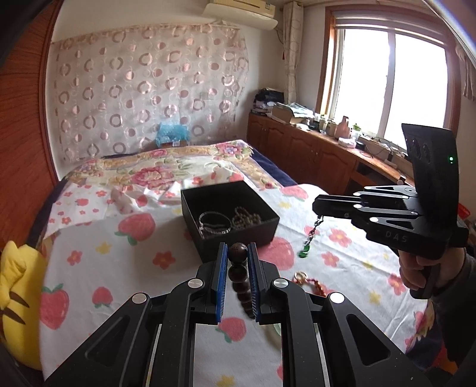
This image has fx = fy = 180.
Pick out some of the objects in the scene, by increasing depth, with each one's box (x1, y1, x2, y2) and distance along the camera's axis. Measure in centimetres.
1. silver bracelet: [198, 211, 231, 237], 33.3 cm
2. black box: [181, 181, 279, 263], 35.8 cm
3. floral blanket: [68, 140, 281, 191], 109.4 cm
4. blue plastic bag: [155, 124, 190, 147], 183.1 cm

